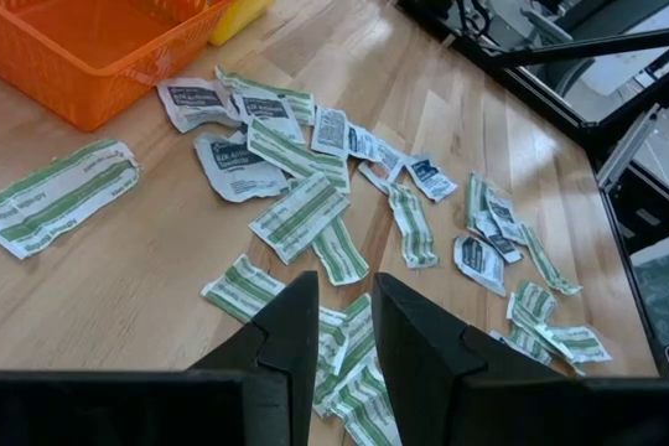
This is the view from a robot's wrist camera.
Determine the axial distance between the fingertips and the orange basket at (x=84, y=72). Roughly is fine. Answer: 97 millimeters.
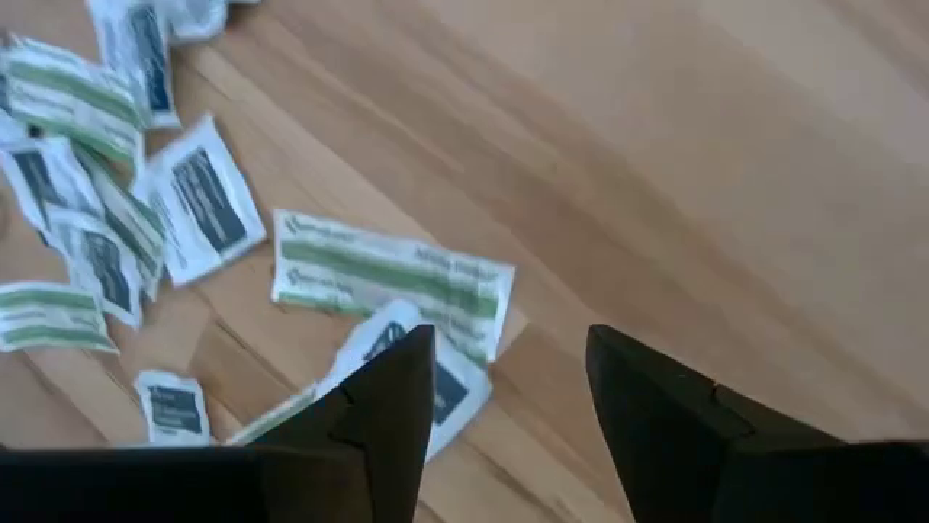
Determine the axial distance between the fingertips and the green-striped packet at (x=346, y=268). Roughly is fine. Answer: 54 millimeters.
